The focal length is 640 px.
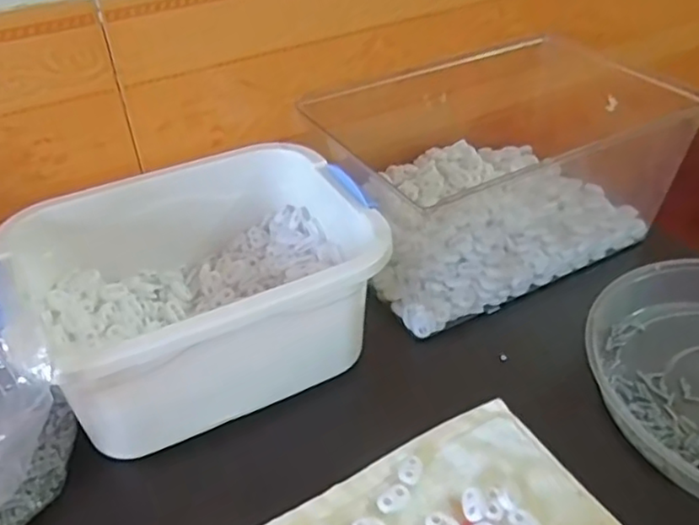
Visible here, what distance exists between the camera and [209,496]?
47.6 cm

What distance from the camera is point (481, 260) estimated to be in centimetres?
56.8

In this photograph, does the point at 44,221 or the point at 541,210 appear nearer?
the point at 44,221

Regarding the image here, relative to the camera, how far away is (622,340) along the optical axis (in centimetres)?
51.4

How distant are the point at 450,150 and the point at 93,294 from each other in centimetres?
37.4

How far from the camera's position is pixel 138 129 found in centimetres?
50.6

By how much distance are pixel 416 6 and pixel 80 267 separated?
0.368 m

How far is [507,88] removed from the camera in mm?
707

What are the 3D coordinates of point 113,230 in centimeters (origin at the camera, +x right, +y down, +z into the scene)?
(-19.0, -2.6, 51.2)

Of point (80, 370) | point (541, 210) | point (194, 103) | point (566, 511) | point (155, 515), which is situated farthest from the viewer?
point (541, 210)

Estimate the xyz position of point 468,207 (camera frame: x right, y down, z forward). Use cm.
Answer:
(11.1, -5.2, 59.6)

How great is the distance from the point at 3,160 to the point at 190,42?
166 millimetres

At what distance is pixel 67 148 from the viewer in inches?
19.15

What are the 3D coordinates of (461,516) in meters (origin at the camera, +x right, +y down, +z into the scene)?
(0.070, 0.158, 0.395)

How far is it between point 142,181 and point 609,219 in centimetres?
42.7

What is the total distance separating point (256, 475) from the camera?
49.0 centimetres

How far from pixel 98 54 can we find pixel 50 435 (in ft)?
0.881

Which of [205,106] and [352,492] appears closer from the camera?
[352,492]

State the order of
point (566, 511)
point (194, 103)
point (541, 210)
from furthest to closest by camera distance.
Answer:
point (541, 210) → point (194, 103) → point (566, 511)

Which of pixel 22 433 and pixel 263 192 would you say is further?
pixel 263 192

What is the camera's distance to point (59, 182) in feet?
1.637

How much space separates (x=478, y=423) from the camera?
0.454 m

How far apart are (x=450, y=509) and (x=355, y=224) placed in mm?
204
